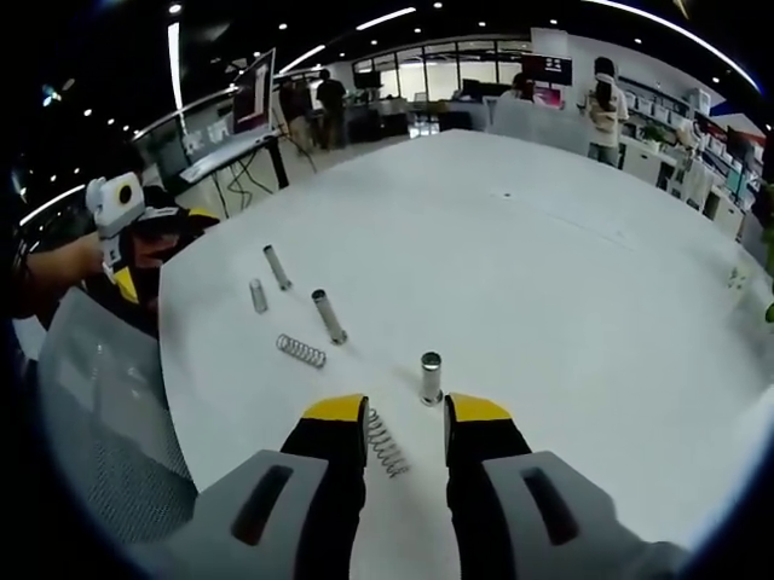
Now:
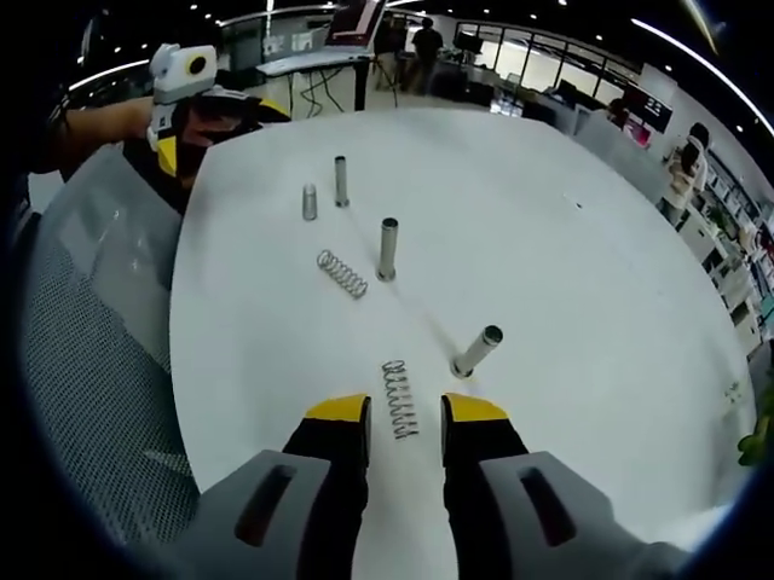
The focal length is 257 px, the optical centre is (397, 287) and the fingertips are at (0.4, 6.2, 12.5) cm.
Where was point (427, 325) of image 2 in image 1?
[391, 370]
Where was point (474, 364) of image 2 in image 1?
[438, 389]
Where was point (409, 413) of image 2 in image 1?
[394, 453]
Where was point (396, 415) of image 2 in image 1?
[383, 457]
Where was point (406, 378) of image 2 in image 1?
[382, 423]
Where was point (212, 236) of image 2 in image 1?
[189, 349]
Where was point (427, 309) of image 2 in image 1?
[386, 356]
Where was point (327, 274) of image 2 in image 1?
[289, 355]
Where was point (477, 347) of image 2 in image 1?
[426, 376]
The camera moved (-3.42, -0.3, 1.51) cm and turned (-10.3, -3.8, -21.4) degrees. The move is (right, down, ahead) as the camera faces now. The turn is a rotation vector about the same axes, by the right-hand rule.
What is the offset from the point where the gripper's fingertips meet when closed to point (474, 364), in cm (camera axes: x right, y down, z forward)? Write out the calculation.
Match in image 1: (438, 389)
Lens distortion: too large to triangulate
Depth: about 15.1 cm
Right of the camera: about 4.8 cm
Down from the camera: about 4.9 cm
Offset = (right, down, depth) - fingertips = (4.8, 4.9, 15.1) - (0.4, 6.2, 12.5) = (4.4, -1.3, 2.6) cm
Would the fingertips close on that exact spot? no
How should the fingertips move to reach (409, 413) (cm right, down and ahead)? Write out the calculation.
Match in image 1: (394, 453)
Lens distortion: too large to triangulate
Depth: about 14.9 cm
Right of the camera: about 0.7 cm
Down from the camera: about 8.1 cm
Offset = (right, down, depth) - fingertips = (0.7, 8.1, 14.9) - (0.4, 6.2, 12.5) = (0.3, 1.9, 2.4) cm
Would the fingertips close on that exact spot? no
